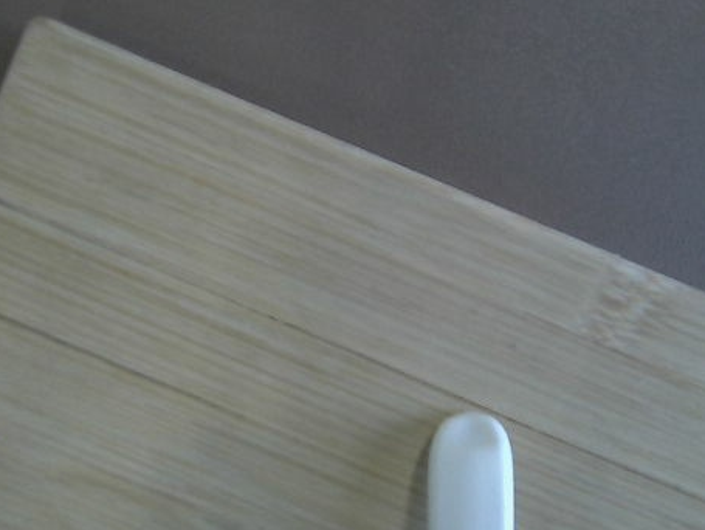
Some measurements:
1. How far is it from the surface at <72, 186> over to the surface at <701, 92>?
14.6 cm
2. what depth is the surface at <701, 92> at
16.7 cm
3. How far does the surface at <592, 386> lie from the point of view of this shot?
15.1 cm
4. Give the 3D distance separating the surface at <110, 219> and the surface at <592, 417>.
11.3 cm
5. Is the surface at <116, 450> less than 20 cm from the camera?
yes
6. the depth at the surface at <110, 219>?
15.9 cm
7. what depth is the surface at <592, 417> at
15.0 cm
